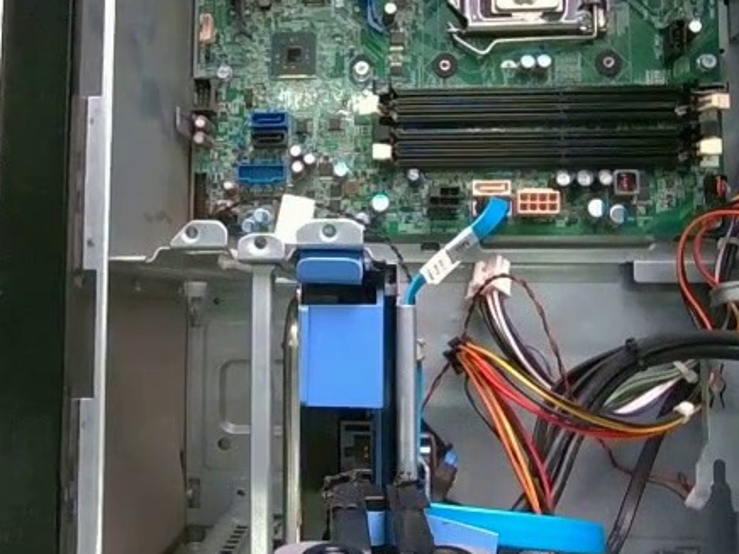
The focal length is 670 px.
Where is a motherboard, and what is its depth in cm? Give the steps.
Pixel: (444, 29)
Edge pixels: (195, 42), (719, 42)
Span in pixels = 719 - 195 = 524 px
True span ≈ 24.7 cm
Depth = focal length · true span / span in pixels = 670 · 24.7 / 524 = 31.6 cm
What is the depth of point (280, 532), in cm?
18.4
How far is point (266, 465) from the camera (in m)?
0.177
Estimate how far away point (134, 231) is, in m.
0.252
